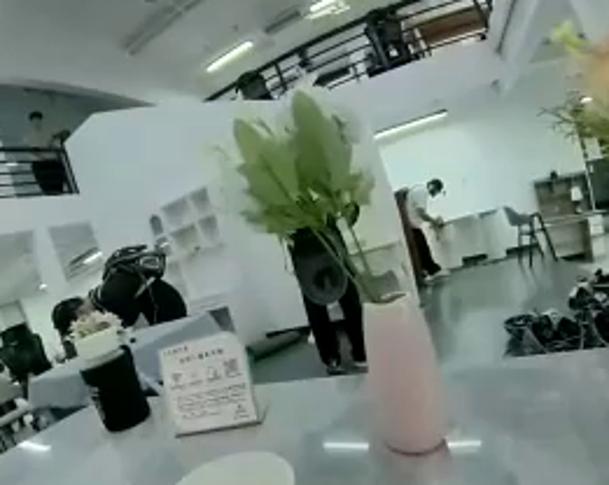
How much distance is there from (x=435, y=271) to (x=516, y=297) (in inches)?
65.77

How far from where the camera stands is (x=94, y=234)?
14.673ft

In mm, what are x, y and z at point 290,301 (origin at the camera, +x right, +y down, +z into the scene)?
(-136, 609, 3677)

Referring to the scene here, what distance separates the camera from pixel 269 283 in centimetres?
373.4

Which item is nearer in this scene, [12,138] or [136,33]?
[12,138]

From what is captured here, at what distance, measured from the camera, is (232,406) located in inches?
14.75

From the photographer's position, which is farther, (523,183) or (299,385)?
(523,183)

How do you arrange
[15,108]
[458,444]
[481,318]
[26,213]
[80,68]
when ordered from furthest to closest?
[80,68], [15,108], [26,213], [481,318], [458,444]

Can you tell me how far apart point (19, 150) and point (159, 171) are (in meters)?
2.29

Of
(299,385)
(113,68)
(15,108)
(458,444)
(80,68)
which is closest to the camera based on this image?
(458,444)

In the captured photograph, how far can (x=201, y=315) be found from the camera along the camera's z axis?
64.16 inches

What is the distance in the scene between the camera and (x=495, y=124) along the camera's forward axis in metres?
4.96

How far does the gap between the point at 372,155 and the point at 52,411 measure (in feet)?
11.16

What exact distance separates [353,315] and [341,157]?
2838 millimetres

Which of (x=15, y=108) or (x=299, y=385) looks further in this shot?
(x=15, y=108)

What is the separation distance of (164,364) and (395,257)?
9.730 feet

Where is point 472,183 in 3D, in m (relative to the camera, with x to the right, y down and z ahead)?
(2.324, -0.893, 5.056)

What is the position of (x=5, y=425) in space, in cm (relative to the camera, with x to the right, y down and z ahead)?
(-244.5, 136.7, 196.4)

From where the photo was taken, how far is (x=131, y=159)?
419.3 cm

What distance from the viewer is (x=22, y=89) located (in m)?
4.61

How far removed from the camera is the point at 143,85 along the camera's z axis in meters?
6.37

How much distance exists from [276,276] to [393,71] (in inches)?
125.13

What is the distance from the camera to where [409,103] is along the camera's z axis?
476.9cm
